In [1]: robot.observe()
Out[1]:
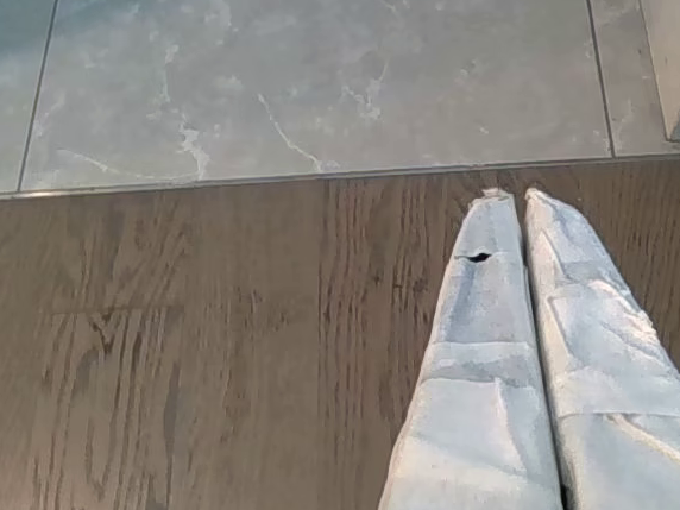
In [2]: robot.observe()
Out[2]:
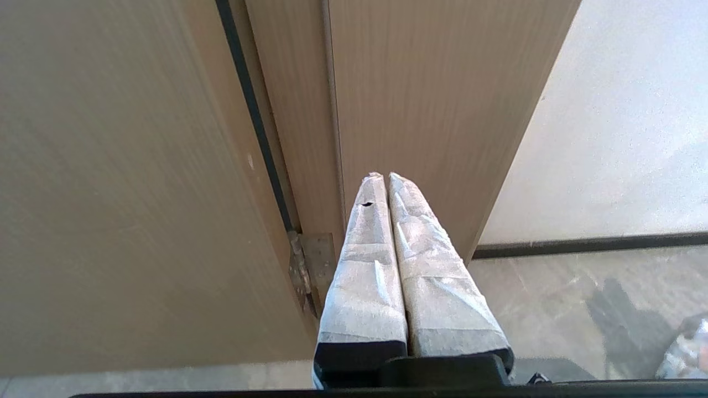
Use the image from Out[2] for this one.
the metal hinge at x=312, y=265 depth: 558 mm
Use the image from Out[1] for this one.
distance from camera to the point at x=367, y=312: 733 mm
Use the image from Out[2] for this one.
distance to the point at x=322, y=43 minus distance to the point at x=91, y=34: 80 mm
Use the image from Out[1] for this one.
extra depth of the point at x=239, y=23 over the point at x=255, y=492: 214 mm
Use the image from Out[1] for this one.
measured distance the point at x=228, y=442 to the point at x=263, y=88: 377 mm
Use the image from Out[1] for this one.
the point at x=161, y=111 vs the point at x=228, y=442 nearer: The point at x=228, y=442
